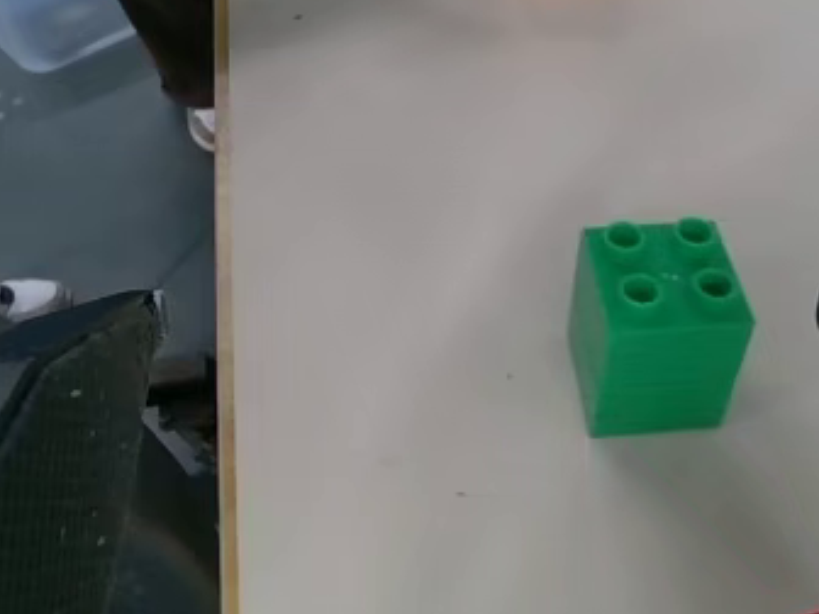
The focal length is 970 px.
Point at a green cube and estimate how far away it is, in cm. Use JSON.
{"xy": [659, 327], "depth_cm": 19.8}
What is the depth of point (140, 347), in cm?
9.5
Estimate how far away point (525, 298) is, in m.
0.254
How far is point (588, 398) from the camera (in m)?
0.221
